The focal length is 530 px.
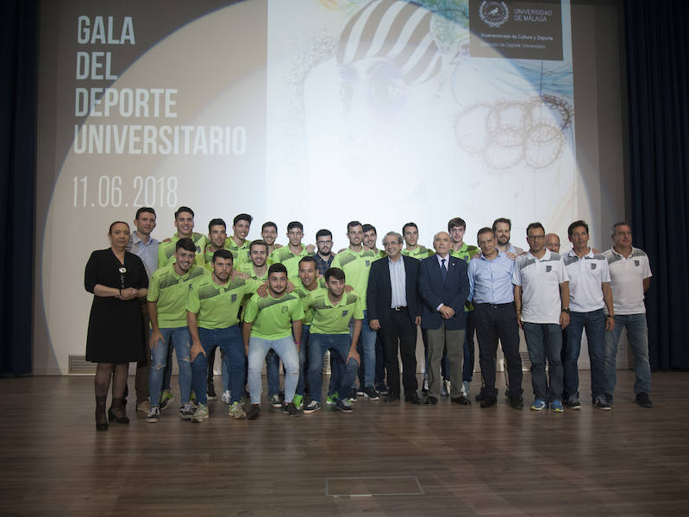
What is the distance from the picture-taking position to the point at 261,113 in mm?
6215

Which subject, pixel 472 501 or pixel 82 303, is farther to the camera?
pixel 82 303

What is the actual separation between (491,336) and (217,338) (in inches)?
83.5

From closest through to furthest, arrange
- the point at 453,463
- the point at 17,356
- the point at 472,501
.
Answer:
the point at 472,501 → the point at 453,463 → the point at 17,356

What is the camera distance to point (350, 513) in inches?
83.0

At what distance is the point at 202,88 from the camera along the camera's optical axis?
625 centimetres

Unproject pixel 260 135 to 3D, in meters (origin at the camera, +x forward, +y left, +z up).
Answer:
(6.20, 0.98, 1.44)

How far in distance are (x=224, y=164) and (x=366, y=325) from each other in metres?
2.80

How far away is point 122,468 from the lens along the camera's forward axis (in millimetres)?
2674

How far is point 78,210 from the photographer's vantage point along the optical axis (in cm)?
617

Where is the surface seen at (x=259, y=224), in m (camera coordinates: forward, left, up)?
(6.11, 0.98, 0.39)

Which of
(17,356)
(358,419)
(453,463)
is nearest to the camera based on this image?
(453,463)

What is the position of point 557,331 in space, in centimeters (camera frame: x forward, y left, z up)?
(402, -163, -56)

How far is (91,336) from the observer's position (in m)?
3.50

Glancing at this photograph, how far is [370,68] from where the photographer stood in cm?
625

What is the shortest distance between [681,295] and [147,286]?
237 inches

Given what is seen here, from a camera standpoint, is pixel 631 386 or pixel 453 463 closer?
pixel 453 463

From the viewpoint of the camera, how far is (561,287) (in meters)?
4.13

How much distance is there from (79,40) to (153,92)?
106 cm

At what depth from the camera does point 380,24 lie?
20.5 ft

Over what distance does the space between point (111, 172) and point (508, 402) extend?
495 cm

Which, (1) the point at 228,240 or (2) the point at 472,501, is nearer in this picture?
(2) the point at 472,501

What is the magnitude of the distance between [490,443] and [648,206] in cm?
469
